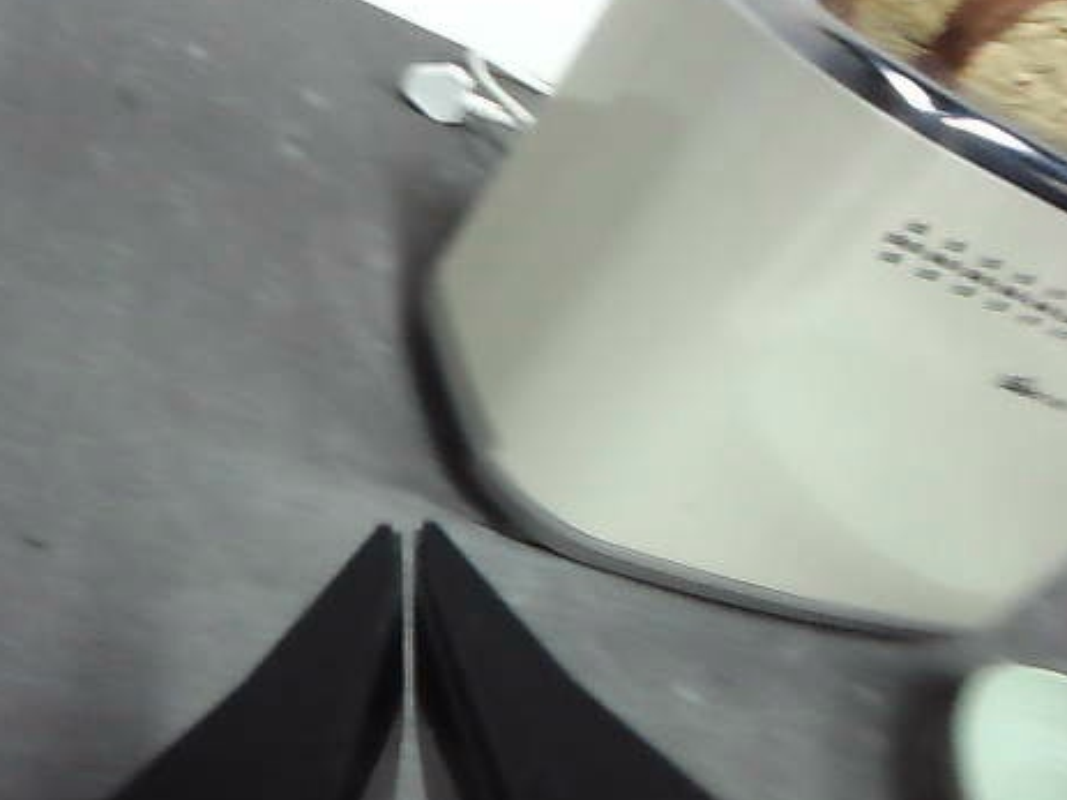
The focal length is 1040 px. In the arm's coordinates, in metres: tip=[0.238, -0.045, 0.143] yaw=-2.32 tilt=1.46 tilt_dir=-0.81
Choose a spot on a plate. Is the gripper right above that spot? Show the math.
Plate: at (1040, 738)
Spot straight below the gripper: below the image
Error right in the image ≈ 0.322 m
Error up in the image ≈ 0.178 m
Image right, in the arm's axes = (cos(yaw), sin(yaw)) = (cos(-2.32), sin(-2.32)) = (-0.681, -0.732)
Image up, in the arm's axes = (-sin(yaw), cos(yaw)) = (0.732, -0.681)
Move = error right × image right + error up × image up = 0.322 × (-0.681, -0.732) + 0.178 × (0.732, -0.681) = (-0.089, -0.357) m
New position = tip + move = (0.238, -0.045) + (-0.089, -0.357) = (0.149, -0.402) m
Length of the move = √((-0.089)² + (-0.357)²) = 0.368 m
Lined up (within 0.02 m)? 0.368 ≥ 0.02, so no
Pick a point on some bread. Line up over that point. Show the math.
Bread: at (1033, 40)
Spot straight below the gripper: below the image
Error right in the image ≈ 0.151 m
Error up in the image ≈ 0.199 m
Image right, in the arm's axes = (cos(yaw), sin(yaw)) = (cos(-2.32), sin(-2.32)) = (-0.681, -0.732)
Image up, in the arm's axes = (-sin(yaw), cos(yaw)) = (0.732, -0.681)
Move = error right × image right + error up × image up = 0.151 × (-0.681, -0.732) + 0.199 × (0.732, -0.681) = (0.043, -0.246) m
New position = tip + move = (0.238, -0.045) + (0.043, -0.246) = (0.281, -0.291) m
Length of the move = √(0.043² + (-0.246)²) = 0.250 m
Already lined up (within 0.02 m)? 0.250 ≥ 0.02, so no
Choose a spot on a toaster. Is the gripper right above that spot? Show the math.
Toaster: at (777, 328)
Spot straight below the gripper: below the image
Error right in the image ≈ 0.112 m
Error up in the image ≈ 0.150 m
Image right, in the arm's axes = (cos(yaw), sin(yaw)) = (cos(-2.32), sin(-2.32)) = (-0.681, -0.732)
Image up, in the arm's axes = (-sin(yaw), cos(yaw)) = (0.732, -0.681)
Move = error right × image right + error up × image up = 0.112 × (-0.681, -0.732) + 0.150 × (0.732, -0.681) = (0.034, -0.184) m
New position = tip + move = (0.238, -0.045) + (0.034, -0.184) = (0.272, -0.229) m
Length of the move = √(0.034² + (-0.184)²) = 0.187 m
Lined up (within 0.02 m)? 0.187 ≥ 0.02, so no
